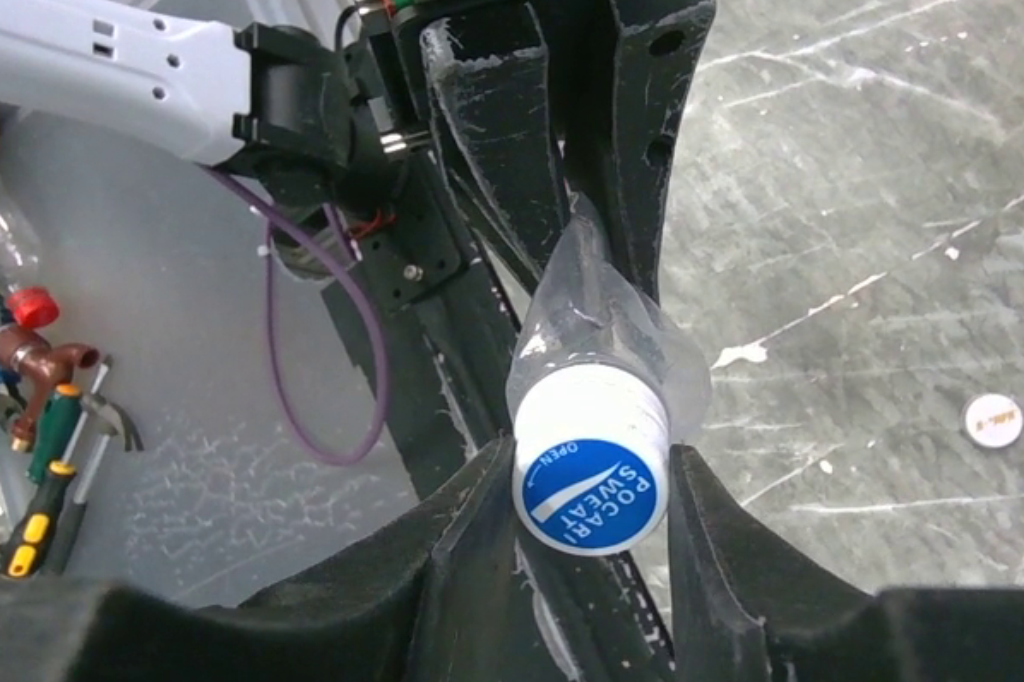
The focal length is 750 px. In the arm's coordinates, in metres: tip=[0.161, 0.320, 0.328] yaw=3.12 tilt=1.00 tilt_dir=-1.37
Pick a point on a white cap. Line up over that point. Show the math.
White cap: pixel (589, 480)
Going straight down, the gripper lands at: (592, 458)
Gap right in the image ≈ 0.006 m
Gap up in the image ≈ -0.004 m
Image right, in the arm's axes = (cos(yaw), sin(yaw)) = (cos(3.12), sin(3.12)) = (-1.000, 0.022)
Image up, in the arm's axes = (-sin(yaw), cos(yaw)) = (-0.022, -1.000)
Move = gap right · image right + gap up · image up = 0.006 · (-1.000, 0.022) + (-0.004) · (-0.022, -1.000) = (-0.006, 0.004) m
New position = tip + move = (0.161, 0.320) + (-0.006, 0.004) = (0.155, 0.324) m
Length of the move = √((-0.006)² + 0.004²) = 0.007 m
Lined up before moving (within 0.02 m)? 0.007 < 0.02, so yes
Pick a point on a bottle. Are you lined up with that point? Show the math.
Bottle: pixel (610, 369)
Going straight down, the gripper lands at: (592, 458)
Gap right in the image ≈ 0.005 m
Gap up in the image ≈ 0.017 m
Image right, in the arm's axes = (cos(yaw), sin(yaw)) = (cos(3.12), sin(3.12)) = (-1.000, 0.022)
Image up, in the arm's axes = (-sin(yaw), cos(yaw)) = (-0.022, -1.000)
Move = gap right · image right + gap up · image up = 0.005 · (-1.000, 0.022) + 0.017 · (-0.022, -1.000) = (-0.005, -0.017) m
New position = tip + move = (0.161, 0.320) + (-0.005, -0.017) = (0.156, 0.303) m
Length of the move = √((-0.005)² + (-0.017)²) = 0.018 m
Lined up (within 0.02 m)? 0.018 < 0.02, so yes
